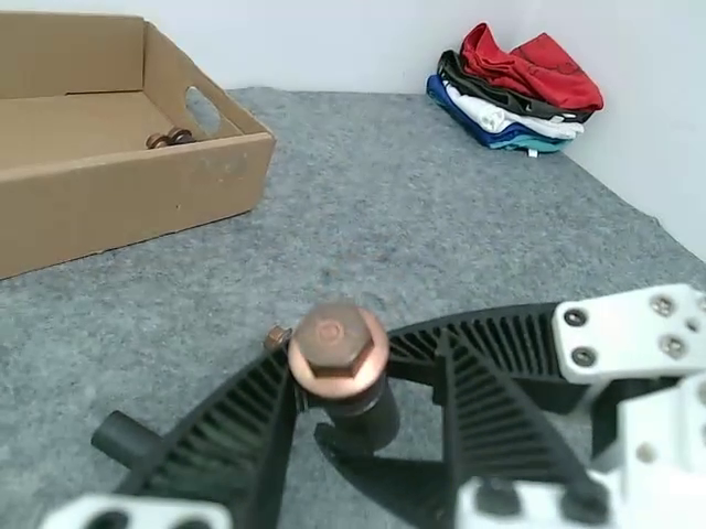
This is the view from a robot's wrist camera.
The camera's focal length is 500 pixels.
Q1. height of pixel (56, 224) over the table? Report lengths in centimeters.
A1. 3.2 centimeters

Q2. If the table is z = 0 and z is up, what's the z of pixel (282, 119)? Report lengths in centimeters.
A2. 0.0 centimeters

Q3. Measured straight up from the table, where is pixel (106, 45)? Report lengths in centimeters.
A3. 4.2 centimeters

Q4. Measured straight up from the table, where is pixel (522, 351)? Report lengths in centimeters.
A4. 15.7 centimeters

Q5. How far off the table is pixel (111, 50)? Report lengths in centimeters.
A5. 3.8 centimeters

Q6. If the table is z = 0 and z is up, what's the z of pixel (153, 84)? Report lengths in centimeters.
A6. 2.0 centimeters

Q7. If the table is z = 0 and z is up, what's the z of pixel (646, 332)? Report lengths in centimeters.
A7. 17.8 centimeters

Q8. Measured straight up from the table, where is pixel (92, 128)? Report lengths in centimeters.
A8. 0.0 centimeters

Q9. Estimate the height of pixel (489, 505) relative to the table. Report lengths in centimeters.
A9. 17.1 centimeters

